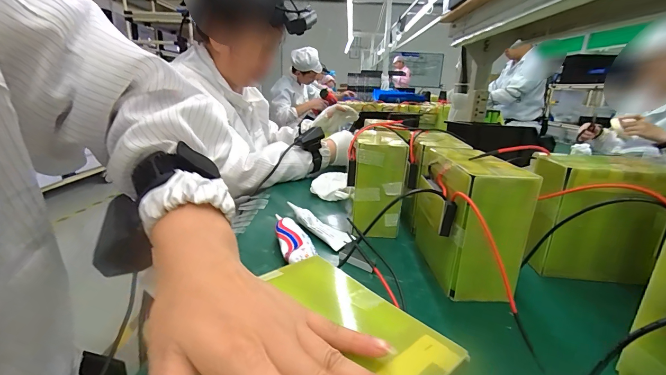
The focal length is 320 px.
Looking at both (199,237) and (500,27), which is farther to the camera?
(500,27)

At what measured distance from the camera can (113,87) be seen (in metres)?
0.232

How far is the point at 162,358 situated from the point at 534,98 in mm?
2886

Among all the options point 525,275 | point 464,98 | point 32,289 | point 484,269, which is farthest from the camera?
point 464,98

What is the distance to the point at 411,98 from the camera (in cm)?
178.4

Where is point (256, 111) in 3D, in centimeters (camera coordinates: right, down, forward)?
(-24.2, -24.0, 102.8)

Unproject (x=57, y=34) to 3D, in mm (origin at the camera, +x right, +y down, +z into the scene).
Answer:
(-173, -96, 205)

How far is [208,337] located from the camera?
15.3 cm

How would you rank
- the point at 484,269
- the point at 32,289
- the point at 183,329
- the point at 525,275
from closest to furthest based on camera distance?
the point at 183,329 → the point at 32,289 → the point at 484,269 → the point at 525,275

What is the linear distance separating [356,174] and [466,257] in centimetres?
19.8

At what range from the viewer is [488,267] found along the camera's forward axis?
1.164 ft

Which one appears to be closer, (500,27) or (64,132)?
(64,132)

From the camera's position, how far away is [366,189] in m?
0.493

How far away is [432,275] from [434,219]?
0.286 feet

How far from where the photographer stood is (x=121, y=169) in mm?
246

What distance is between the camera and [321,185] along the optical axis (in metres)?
0.663

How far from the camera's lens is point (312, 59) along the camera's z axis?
2.422m

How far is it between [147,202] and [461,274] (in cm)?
32.8

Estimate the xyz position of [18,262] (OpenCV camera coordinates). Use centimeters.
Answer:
(-20.1, 4.8, 20.8)

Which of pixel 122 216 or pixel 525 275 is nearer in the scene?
pixel 122 216

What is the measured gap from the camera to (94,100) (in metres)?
0.229

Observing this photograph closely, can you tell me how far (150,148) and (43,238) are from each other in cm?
9.2

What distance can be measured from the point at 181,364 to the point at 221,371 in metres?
0.020
